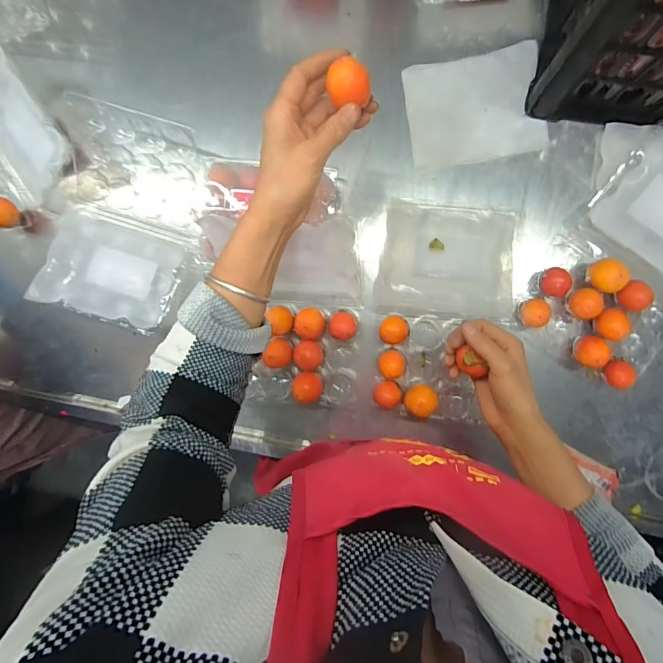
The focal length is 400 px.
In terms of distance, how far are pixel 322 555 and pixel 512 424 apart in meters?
0.26

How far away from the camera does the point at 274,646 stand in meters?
0.19

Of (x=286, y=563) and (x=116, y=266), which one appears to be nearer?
(x=286, y=563)

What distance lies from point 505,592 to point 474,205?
496 millimetres

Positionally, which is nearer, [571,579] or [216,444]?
[571,579]

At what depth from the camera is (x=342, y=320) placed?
1.855 feet

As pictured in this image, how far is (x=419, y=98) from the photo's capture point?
557 mm

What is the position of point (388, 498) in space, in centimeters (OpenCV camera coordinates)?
(3.8, 10.8, 26.2)

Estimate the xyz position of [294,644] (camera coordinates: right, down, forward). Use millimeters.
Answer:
(-16, 143, 189)

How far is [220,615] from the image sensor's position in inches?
7.87

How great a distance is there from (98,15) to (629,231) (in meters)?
0.89

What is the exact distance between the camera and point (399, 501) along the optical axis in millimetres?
254

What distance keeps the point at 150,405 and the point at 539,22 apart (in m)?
0.70

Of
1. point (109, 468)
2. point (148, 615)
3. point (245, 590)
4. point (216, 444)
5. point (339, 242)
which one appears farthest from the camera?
point (339, 242)

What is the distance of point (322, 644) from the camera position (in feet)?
0.63

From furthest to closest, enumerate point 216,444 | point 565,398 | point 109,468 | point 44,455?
1. point 44,455
2. point 565,398
3. point 216,444
4. point 109,468

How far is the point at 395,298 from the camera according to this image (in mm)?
573

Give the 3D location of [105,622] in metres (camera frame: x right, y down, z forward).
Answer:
(-0.094, 0.122, 0.180)

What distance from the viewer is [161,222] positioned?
639 millimetres

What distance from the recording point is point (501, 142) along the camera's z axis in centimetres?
55.4

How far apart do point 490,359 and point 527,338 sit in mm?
193

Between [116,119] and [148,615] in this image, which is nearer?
[148,615]

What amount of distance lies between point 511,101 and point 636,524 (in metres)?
0.63
